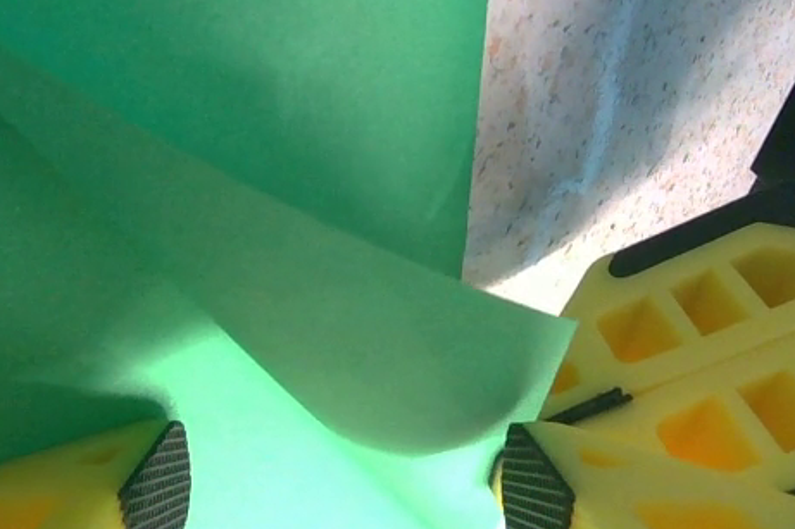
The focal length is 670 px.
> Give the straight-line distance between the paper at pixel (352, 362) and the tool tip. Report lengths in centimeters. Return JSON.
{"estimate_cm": 1.3}
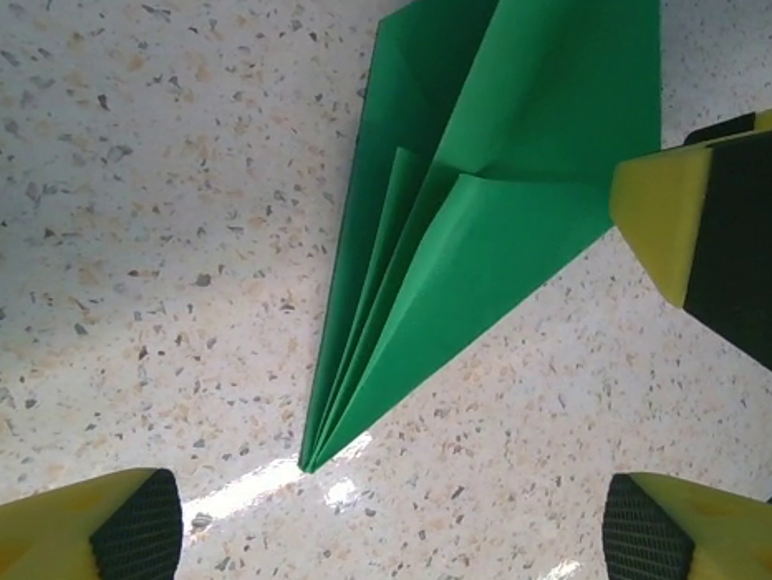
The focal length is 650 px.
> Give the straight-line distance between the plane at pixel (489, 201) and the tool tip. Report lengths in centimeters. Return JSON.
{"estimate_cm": 11.9}
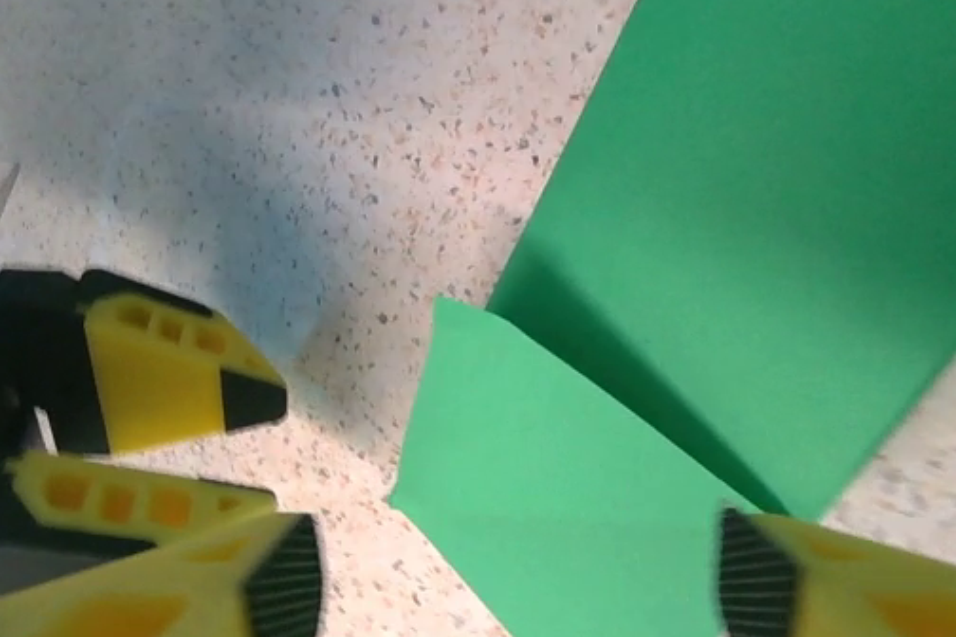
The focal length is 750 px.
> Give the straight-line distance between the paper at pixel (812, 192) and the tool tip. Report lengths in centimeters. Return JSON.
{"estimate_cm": 9.8}
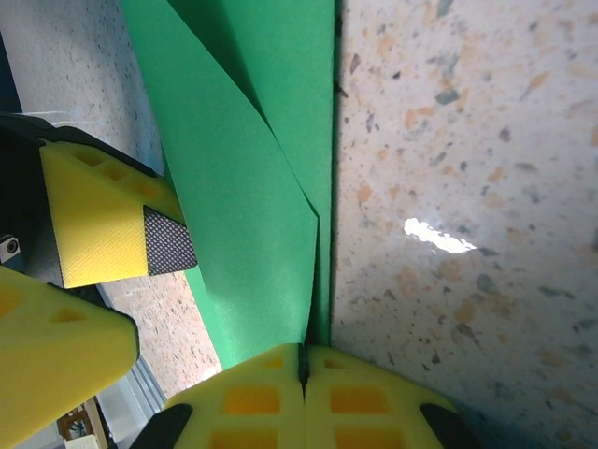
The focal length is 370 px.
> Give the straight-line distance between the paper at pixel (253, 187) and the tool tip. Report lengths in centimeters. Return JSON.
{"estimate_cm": 4.6}
